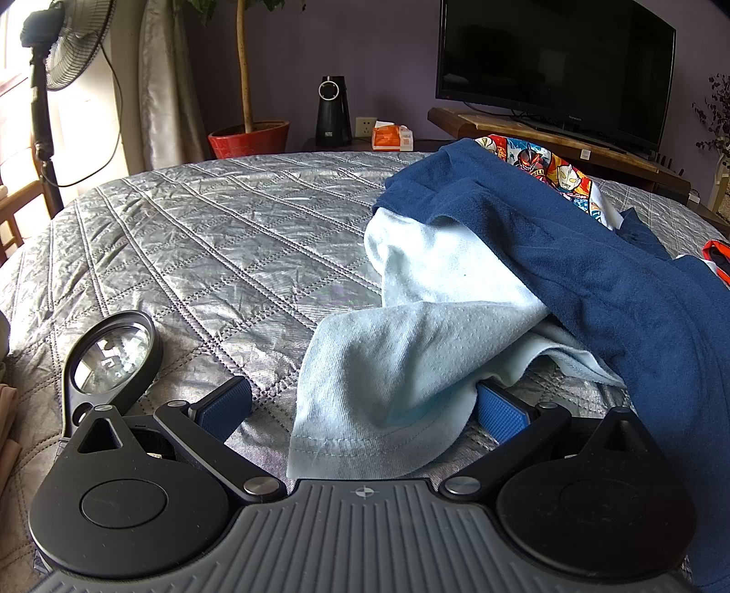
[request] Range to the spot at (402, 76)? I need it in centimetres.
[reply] about 111.0 centimetres
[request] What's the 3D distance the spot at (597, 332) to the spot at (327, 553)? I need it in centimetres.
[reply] about 15.2 centimetres
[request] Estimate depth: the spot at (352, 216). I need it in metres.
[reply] about 0.312 metres
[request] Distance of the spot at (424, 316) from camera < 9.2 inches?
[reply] yes
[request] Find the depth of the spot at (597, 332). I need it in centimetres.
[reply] about 13.6 centimetres
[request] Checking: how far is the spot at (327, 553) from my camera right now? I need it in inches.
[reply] about 1.8 inches
